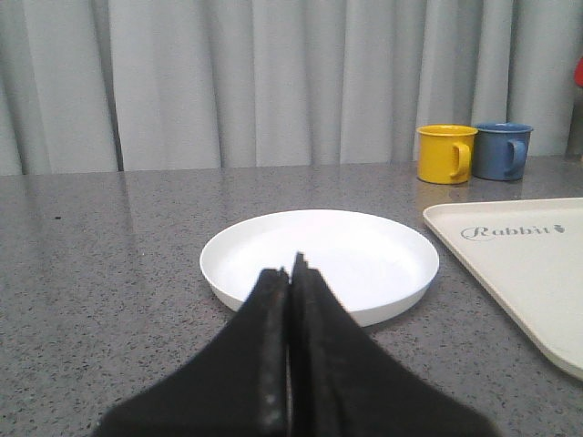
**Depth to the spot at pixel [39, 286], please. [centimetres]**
35.6cm.

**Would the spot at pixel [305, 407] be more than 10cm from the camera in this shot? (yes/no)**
No.

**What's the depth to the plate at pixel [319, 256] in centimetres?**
39.2cm.

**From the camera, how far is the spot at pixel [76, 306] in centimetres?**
32.6cm.

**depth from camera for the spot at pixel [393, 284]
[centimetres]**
33.8cm.

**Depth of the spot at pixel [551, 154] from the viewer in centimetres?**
75.3cm.

